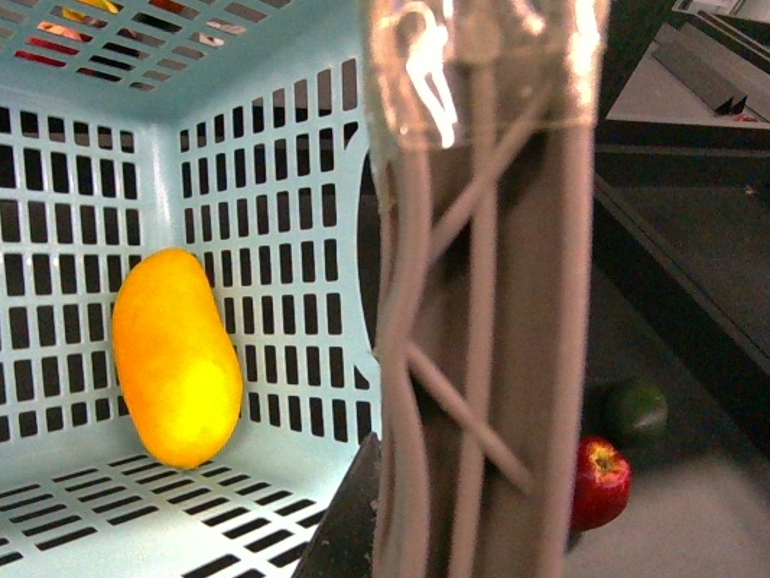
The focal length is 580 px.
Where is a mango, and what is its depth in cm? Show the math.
Location: (176, 359)
Endpoints: (138, 264), (211, 459)
Size in pixels = √((211 − 138)² + (459 − 264)²) = 208 px
Physical size ≈ 10.9 cm
Depth = focal length × physical size / size in pixels = 580 × 10.9 / 208 = 30.4 cm
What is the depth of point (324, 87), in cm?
27.4
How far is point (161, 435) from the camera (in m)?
0.289
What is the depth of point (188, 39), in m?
0.260
